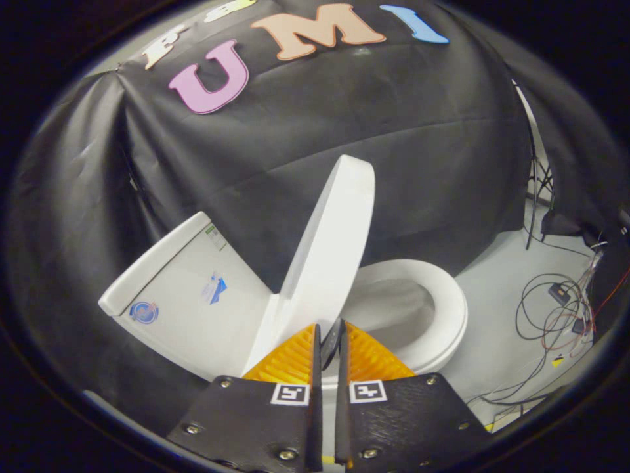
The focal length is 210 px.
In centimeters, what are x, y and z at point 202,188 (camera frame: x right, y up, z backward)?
(-44.1, 21.8, -74.2)

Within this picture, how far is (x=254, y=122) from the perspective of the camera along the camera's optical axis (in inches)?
24.05

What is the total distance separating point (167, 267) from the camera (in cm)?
33.3

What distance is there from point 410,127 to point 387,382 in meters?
0.721

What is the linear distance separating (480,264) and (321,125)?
0.939 m

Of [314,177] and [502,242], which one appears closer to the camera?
[314,177]

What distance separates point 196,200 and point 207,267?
0.471 meters

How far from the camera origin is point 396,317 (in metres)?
0.390

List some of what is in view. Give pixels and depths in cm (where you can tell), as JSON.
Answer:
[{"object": "white toilet lid", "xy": [331, 243], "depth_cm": 13.2}, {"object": "tank", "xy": [178, 289], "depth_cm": 33.5}, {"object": "thin stand", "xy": [536, 183]}, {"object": "seat ring", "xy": [445, 309]}, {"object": "black cloth wall", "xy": [296, 131], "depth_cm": 61.4}, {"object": "pale floor", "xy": [495, 263], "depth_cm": 72.9}]

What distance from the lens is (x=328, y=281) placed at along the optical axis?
0.130m

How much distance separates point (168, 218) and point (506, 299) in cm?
134.9

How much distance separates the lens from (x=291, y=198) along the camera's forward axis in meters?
0.744

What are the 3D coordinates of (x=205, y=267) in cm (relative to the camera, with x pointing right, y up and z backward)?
(-24.0, -7.5, -42.3)

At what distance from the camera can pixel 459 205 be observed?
64.4cm

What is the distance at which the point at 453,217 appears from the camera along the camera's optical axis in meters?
0.675

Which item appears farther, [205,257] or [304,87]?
[304,87]

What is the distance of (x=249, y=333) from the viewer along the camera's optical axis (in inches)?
17.12
